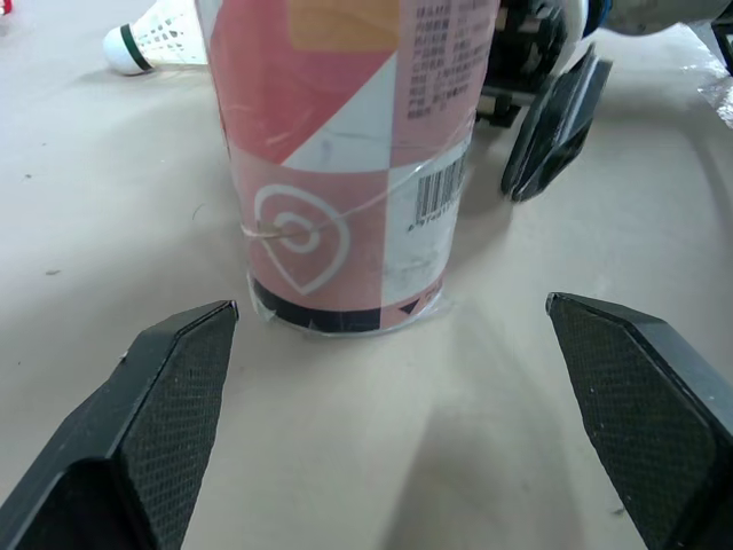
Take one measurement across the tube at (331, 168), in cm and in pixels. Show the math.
Actual size ≈ 5.3 cm
Edge pixels: (231, 168), (465, 168)
Size in pixels = 465 - 231 = 234 px
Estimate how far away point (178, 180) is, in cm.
18.7
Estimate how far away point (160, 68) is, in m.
0.274
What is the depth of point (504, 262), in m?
0.148
